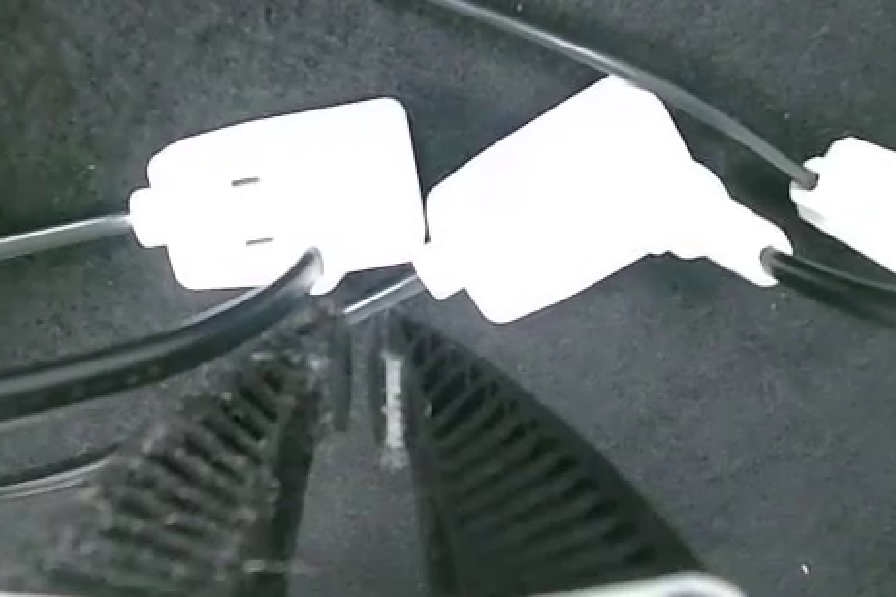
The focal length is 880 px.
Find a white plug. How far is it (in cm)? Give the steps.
Position in the image: (573, 221)
Edge pixels: (580, 92), (606, 278)
Size in the image = sqrt((606 - 580)**2 + (278 - 92)**2) = 188 px
Actual size ~ 3.6 cm
Distance from the camera = focal length * actual size / size in the image = 880 * 3.6 / 188 = 16.9 cm
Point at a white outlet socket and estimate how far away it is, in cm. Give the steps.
Position in the image: (284, 218)
Edge pixels: (135, 234), (417, 182)
Size in the image = sqrt((417 - 135)**2 + (234 - 182)**2) = 287 px
Actual size ~ 5.6 cm
Distance from the camera = focal length * actual size / size in the image = 880 * 5.6 / 287 = 17.2 cm
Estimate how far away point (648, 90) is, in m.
0.167
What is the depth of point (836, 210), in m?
0.165
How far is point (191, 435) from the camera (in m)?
0.106
